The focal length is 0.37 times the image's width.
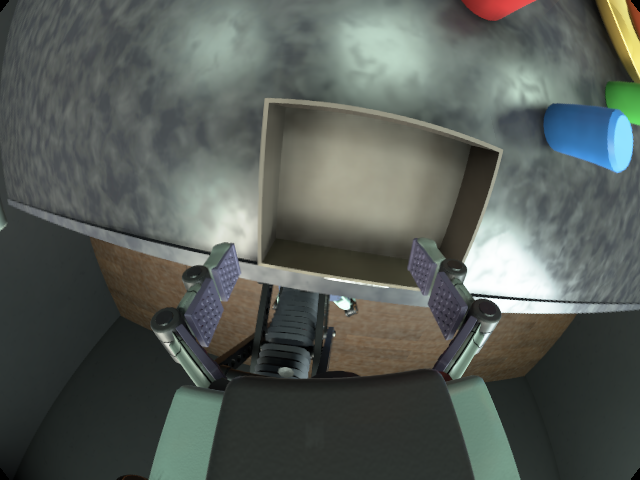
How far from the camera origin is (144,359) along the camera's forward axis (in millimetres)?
1737

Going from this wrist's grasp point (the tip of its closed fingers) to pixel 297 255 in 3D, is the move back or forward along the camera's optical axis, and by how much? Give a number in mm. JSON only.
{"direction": "forward", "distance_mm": 69}

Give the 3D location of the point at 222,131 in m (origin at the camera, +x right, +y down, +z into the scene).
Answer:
(-0.102, -0.113, 0.214)

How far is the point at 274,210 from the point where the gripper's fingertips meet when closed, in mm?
88

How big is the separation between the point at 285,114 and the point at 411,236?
159 mm

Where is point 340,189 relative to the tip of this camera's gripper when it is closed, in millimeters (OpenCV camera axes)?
(15, -53, 63)

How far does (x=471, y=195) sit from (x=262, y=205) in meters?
0.168

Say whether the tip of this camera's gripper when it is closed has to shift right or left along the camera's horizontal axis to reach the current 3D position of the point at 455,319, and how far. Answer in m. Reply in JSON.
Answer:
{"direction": "right", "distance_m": 0.055}

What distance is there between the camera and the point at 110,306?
1910 mm

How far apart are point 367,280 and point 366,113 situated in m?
0.127

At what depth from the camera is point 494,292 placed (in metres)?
0.269

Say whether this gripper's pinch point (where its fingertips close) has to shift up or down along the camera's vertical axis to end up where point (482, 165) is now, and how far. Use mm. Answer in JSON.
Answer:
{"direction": "up", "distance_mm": 68}

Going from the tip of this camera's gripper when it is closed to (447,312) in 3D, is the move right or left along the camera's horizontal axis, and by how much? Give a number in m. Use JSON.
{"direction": "right", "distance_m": 0.054}

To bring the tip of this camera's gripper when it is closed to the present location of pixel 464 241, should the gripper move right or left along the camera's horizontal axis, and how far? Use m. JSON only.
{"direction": "right", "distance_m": 0.117}

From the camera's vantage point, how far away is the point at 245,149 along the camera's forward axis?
222 millimetres

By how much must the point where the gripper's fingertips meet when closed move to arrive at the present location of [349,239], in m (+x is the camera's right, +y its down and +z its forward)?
(0.025, -0.010, 0.084)

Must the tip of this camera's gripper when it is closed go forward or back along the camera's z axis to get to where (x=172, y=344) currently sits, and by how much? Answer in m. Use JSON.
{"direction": "back", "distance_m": 0.065}

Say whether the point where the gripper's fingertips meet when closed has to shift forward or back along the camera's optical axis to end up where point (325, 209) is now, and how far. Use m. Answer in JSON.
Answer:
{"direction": "forward", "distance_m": 0.073}

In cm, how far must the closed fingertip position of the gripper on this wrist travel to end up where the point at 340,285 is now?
14.6

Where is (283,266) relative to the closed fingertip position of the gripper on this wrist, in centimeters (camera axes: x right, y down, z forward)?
(-3.3, 1.2, 5.2)
